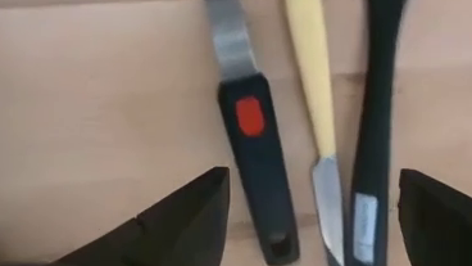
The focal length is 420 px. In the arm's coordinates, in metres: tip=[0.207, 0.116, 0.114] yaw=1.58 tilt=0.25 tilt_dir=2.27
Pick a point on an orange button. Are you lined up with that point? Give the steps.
Orange button: at (249, 107)
Where the gripper would land: (263, 111)
Offset right in the image ≈ -0.007 m
Offset up in the image ≈ 0.003 m
Image right, in the arm's axes = (cos(yaw), sin(yaw)) = (cos(1.58), sin(1.58)) = (-0.009, 1.000)
Image up, in the arm's axes = (-sin(yaw), cos(yaw)) = (-1.000, -0.009)
Move = offset right × image right + offset up × image up = -0.007 × (-0.009, 1.000) + 0.003 × (-1.000, -0.009) = (-0.003, -0.007) m
Goal = tip + move = (0.207, 0.116) + (-0.003, -0.007) = (0.204, 0.109) m
Distance to move = √((-0.003)² + (-0.007)²) = 0.008 m
Lined up (within 0.02 m)? 0.008 < 0.02, so yes
